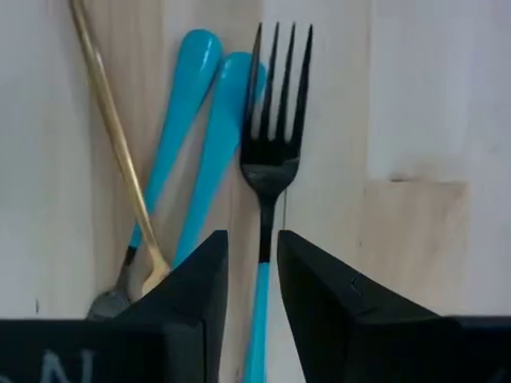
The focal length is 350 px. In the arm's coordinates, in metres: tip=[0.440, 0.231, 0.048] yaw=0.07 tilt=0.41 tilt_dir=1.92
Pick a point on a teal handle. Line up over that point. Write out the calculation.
Teal handle: pixel (231, 112)
Spot straight below the gripper: (262, 235)
Offset right in the picture ≈ -0.013 m
Offset up in the picture ≈ 0.053 m
Picture right, in the arm's axes = (cos(yaw), sin(yaw)) = (cos(0.07), sin(0.07)) = (0.998, 0.070)
Picture up, in the arm's axes = (-sin(yaw), cos(yaw)) = (-0.070, 0.998)
Move = offset right × picture right + offset up × picture up = -0.013 × (0.998, 0.070) + 0.053 × (-0.070, 0.998) = (-0.017, 0.052) m
Target = tip + move = (0.440, 0.231) + (-0.017, 0.052) = (0.423, 0.283) m
Distance to move = √((-0.017)² + 0.052²) = 0.055 m
Already lined up (within 0.02 m)? 0.055 ≥ 0.02, so no
